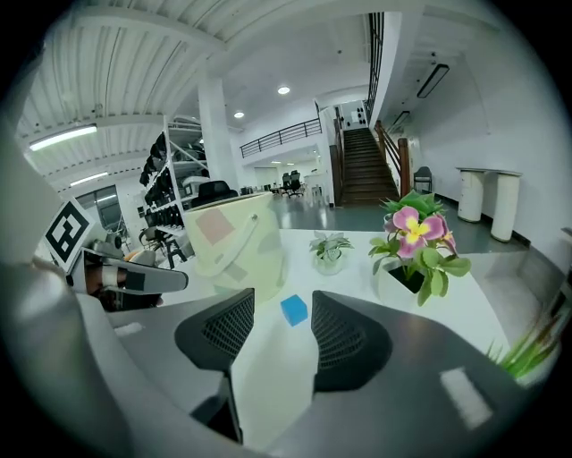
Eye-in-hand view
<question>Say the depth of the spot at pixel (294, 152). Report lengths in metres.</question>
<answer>5.28 m</answer>
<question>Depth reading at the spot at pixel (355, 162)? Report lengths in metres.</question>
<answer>3.17 m</answer>
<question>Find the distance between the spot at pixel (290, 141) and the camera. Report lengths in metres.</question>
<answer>5.17 m</answer>
